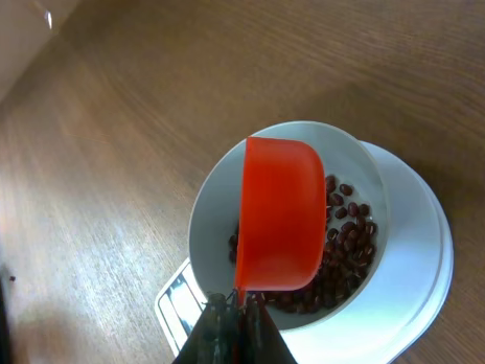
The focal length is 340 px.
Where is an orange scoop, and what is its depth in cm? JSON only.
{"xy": [281, 221], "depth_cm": 9.8}
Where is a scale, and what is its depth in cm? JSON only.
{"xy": [353, 343], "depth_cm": 18.8}
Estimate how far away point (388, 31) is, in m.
0.300
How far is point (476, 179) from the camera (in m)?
0.219
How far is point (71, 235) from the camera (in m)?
0.433
